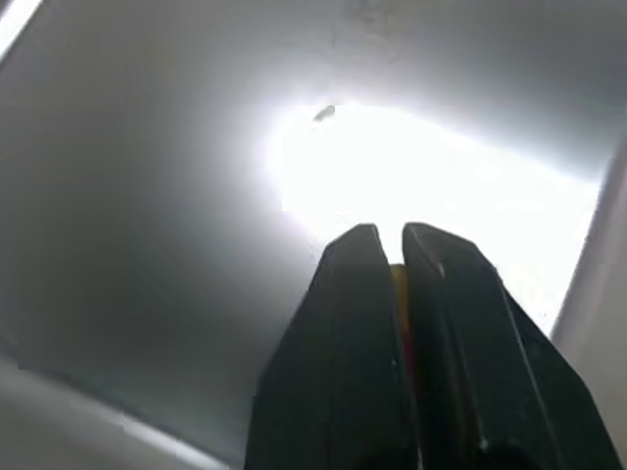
1. how far away is the spot at pixel (297, 343) from the spot at pixel (73, 190)
Answer in metres.
0.109
2. How far into the scene is the spot at pixel (119, 413), counting from the camera, in metres?
0.152
3. Which is further into the scene, the spot at pixel (94, 383) or the spot at pixel (297, 343)?
spot at pixel (94, 383)
4. The spot at pixel (73, 190): less than 0.35 m from camera? (yes/no)
yes
5. how far is the spot at pixel (119, 413) from the spot at pixel (543, 145) in real life
Answer in metres.
0.124
6. Judging from the image, how far is the spot at pixel (94, 383) from the spot at pixel (581, 394), in metres?
0.118
